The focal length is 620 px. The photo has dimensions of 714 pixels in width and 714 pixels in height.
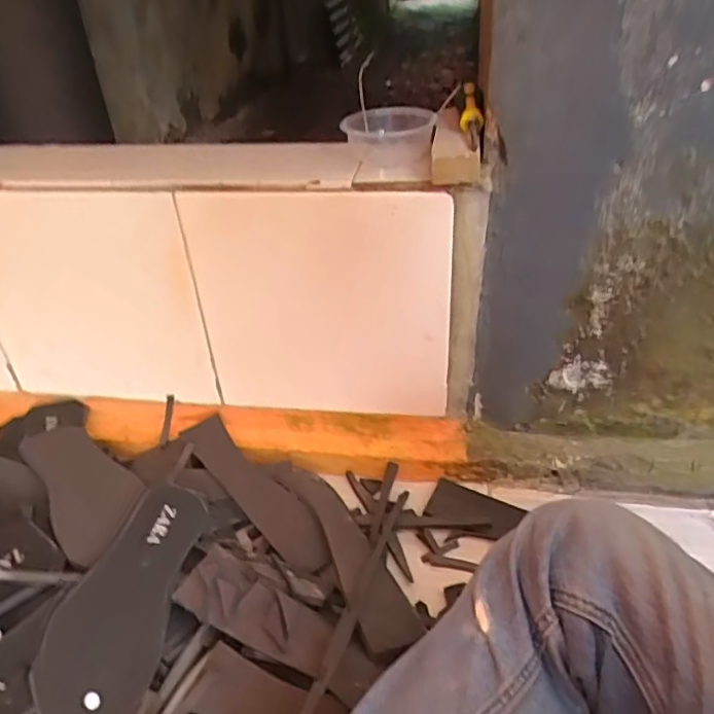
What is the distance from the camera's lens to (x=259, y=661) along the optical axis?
57.1 centimetres

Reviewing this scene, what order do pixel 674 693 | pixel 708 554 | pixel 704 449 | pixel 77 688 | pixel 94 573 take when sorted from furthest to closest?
1. pixel 704 449
2. pixel 708 554
3. pixel 94 573
4. pixel 77 688
5. pixel 674 693

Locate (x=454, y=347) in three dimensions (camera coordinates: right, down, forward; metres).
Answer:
(0.114, -0.012, 0.727)

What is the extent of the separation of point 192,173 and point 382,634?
0.54 metres

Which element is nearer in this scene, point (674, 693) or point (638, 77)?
point (674, 693)

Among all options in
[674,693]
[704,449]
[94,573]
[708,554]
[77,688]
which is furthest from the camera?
[704,449]

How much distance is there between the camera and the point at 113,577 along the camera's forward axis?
597 mm

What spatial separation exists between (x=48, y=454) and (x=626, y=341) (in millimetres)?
694

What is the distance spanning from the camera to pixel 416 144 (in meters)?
0.67

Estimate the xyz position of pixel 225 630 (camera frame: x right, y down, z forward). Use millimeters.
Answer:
(-124, 259, 585)

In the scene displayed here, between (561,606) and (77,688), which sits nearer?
(561,606)

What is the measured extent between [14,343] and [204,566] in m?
0.43

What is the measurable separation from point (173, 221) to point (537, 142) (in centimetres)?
40.9

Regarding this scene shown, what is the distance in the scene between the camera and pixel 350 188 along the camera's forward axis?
0.63 meters

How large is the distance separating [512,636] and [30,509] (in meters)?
0.53

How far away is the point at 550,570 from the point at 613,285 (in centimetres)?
35.5

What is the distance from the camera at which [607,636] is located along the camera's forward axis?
0.41 m

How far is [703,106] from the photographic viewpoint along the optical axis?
0.55 metres

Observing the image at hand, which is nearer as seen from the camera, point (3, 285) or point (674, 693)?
point (674, 693)

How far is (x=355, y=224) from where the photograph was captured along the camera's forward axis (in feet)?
2.21

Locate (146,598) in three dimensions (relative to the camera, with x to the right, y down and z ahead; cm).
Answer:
(-20.4, 23.4, 59.9)

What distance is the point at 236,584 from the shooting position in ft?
2.00

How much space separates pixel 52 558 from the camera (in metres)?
0.63
